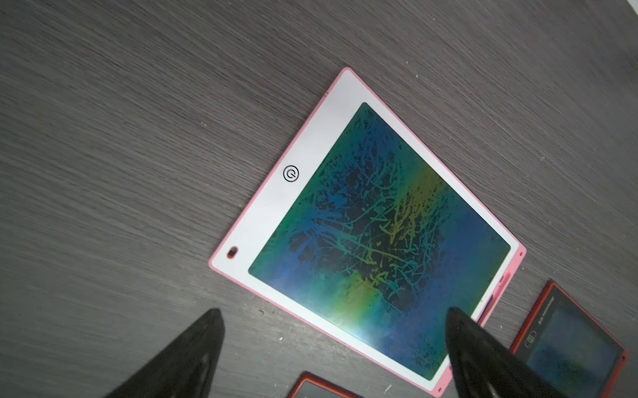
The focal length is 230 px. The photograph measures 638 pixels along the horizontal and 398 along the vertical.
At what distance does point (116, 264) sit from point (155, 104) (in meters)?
0.112

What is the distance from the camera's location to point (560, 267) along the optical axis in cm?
28.4

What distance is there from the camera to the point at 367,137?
0.671ft

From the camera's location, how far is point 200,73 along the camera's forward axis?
0.564ft

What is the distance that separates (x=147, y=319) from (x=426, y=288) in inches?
9.71

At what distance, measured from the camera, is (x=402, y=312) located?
0.763 feet

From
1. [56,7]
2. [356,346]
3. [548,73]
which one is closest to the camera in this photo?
[56,7]

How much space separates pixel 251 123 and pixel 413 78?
5.94 inches

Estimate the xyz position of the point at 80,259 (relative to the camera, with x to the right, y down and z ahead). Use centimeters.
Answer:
(-16.7, 4.0, 16.9)

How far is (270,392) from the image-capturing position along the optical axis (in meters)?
0.213

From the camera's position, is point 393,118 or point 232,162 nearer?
point 232,162

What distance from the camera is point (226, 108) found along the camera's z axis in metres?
0.178

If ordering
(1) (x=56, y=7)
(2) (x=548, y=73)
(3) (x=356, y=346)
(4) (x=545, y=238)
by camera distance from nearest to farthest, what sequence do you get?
(1) (x=56, y=7) → (3) (x=356, y=346) → (2) (x=548, y=73) → (4) (x=545, y=238)

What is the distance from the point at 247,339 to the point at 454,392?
24.7cm

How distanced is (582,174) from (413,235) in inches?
9.72

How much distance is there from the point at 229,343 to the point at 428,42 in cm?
30.7

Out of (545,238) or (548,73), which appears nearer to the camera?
(548,73)

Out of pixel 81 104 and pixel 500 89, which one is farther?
pixel 500 89

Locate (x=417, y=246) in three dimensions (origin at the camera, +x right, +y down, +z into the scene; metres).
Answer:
(0.098, 0.044, 0.228)

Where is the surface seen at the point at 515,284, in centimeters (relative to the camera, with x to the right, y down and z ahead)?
(23.4, 9.6, 27.1)

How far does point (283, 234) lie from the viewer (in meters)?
0.198

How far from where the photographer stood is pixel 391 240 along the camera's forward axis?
8.70 inches

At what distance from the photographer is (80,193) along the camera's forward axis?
0.539ft
